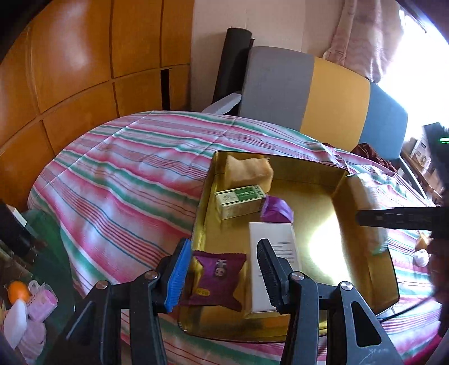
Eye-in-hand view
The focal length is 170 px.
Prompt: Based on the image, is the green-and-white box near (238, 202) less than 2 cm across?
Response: no

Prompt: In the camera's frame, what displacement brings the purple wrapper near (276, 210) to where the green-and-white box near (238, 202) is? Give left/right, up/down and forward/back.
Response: left 4.7 cm, up 1.1 cm, forward 2.3 cm

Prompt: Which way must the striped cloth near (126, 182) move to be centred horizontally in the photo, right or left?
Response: right

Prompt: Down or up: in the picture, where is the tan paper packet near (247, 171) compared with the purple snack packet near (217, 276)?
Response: up

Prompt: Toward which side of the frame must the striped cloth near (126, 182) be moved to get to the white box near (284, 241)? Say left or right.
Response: right

